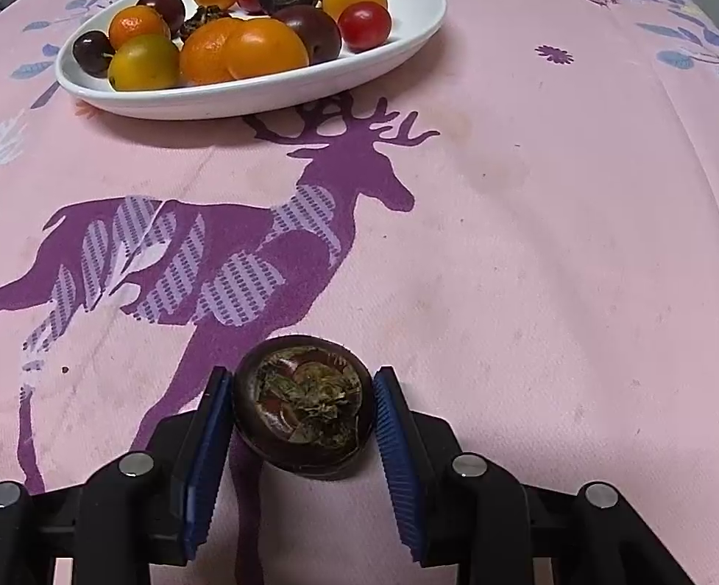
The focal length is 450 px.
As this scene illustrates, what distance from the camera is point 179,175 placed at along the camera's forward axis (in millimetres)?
188

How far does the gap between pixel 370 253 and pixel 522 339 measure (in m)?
0.060

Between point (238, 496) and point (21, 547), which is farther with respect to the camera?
point (238, 496)

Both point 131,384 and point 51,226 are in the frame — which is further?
point 51,226

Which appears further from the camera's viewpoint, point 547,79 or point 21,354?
point 547,79

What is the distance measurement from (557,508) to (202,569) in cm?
9.0

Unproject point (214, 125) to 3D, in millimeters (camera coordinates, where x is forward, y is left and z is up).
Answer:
(209, 72, 84)

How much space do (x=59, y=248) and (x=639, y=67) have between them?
361 mm

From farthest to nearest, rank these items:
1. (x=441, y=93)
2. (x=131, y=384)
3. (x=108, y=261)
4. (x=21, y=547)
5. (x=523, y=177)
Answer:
(x=441, y=93) > (x=523, y=177) > (x=108, y=261) > (x=131, y=384) > (x=21, y=547)

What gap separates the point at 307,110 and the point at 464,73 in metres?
0.095

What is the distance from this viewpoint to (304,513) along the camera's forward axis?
0.112m

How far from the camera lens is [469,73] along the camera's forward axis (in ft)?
0.762

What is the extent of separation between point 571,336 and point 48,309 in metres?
0.194

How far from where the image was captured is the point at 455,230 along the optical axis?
166mm

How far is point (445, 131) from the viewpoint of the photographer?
0.657 ft

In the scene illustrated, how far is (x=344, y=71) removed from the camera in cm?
18.2

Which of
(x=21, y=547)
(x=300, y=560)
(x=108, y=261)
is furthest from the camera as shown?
(x=108, y=261)

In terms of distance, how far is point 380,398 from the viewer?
0.113 meters

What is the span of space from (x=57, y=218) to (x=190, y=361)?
0.108m

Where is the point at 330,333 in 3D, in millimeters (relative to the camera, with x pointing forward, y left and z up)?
(143, 9, -13)

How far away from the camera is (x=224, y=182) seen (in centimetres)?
18.4

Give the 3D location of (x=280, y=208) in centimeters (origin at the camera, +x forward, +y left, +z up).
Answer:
(17.4, 3.1, 3.3)

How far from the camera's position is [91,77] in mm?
223
